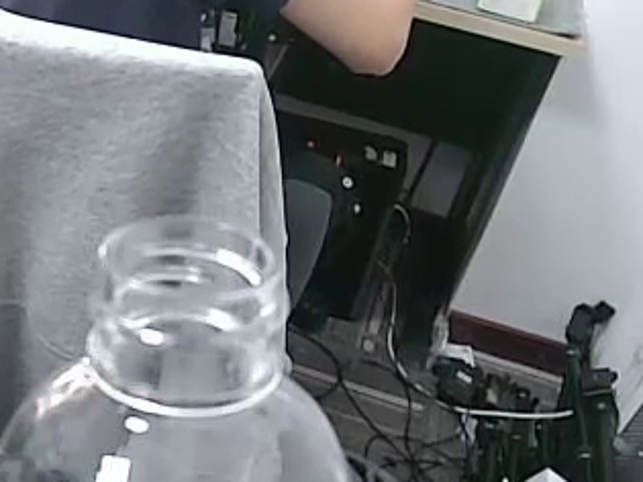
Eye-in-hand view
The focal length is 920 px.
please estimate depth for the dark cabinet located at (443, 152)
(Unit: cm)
Estimated at 157.4 cm.
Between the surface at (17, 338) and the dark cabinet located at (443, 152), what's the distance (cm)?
Roughly 96.9 cm.
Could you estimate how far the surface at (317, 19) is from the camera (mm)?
Close to 987 mm.
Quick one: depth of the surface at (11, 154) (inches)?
I'd estimate 26.1 in.
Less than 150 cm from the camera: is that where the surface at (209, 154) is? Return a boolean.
true
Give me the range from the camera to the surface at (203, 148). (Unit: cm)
It's roughly 65.7 cm from the lens.
